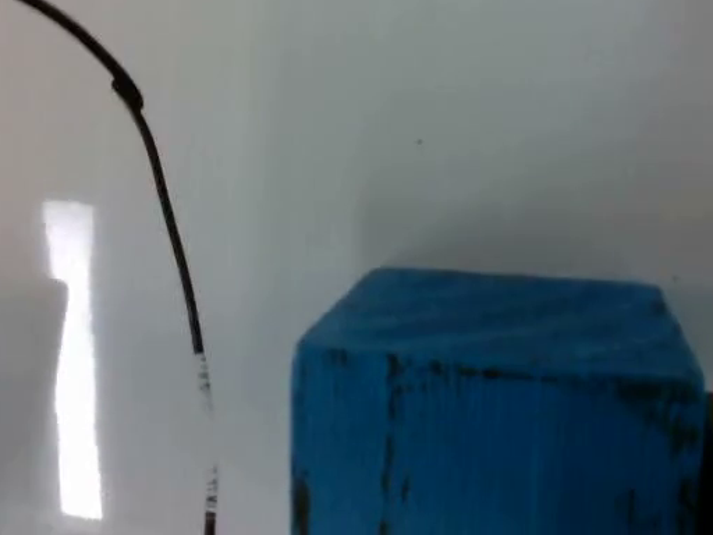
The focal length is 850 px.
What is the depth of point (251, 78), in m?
0.158
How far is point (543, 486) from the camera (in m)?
0.108
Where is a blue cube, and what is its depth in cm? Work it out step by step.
Location: (497, 410)
Opposite edges: (291, 401), (705, 401)
Span in the image = 705 - 291 = 414 px
Actual span ≈ 5.4 cm
Depth = focal length · actual span / span in the image = 850 · 5.4 / 414 = 11.1 cm
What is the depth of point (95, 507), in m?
0.177
